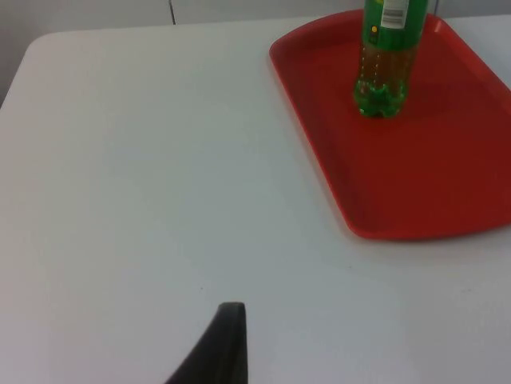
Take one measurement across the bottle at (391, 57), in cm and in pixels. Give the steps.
Real size ≈ 5.8 cm
Edges: (360, 53), (414, 60)
Apparent size = √((414 − 360)² + (60 − 53)²) = 54 px
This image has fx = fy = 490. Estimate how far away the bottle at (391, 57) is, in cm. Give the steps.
Depth = focal length × real size ÷ apparent size = 490 × 5.8 ÷ 54 = 52.6 cm
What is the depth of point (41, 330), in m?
0.42
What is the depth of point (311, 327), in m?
0.42
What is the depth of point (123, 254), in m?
0.47
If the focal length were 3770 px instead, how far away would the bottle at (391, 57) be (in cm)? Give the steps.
Depth = focal length × real size ÷ apparent size = 3770 × 5.8 ÷ 54 = 404.9 cm
